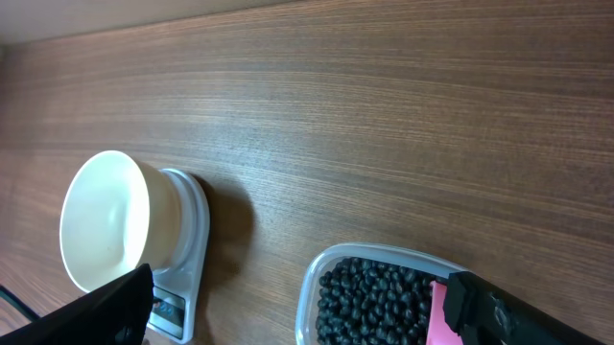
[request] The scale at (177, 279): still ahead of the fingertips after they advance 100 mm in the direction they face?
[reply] Yes.
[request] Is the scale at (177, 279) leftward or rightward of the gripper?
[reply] Left.
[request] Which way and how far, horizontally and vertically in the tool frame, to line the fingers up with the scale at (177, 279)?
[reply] Left by 165 mm, then down by 222 mm.
